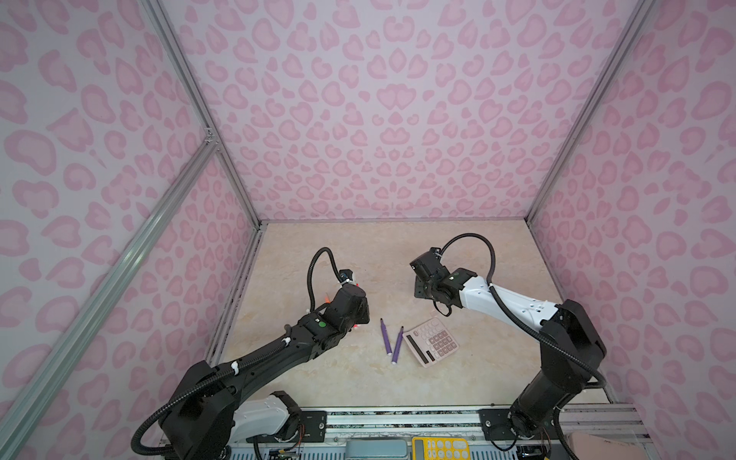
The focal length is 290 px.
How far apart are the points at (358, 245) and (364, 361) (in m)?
0.452
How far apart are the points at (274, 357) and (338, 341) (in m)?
0.159
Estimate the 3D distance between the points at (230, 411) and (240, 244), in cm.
86.1
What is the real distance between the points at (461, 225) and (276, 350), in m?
0.929
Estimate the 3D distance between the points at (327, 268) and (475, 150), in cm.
68.7
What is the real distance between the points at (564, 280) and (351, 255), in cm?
80.2
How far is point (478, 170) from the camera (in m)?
1.084
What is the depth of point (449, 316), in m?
0.700
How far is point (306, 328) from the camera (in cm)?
58.2
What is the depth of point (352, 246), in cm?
114.8
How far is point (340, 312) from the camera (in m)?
0.632
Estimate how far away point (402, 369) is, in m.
0.849
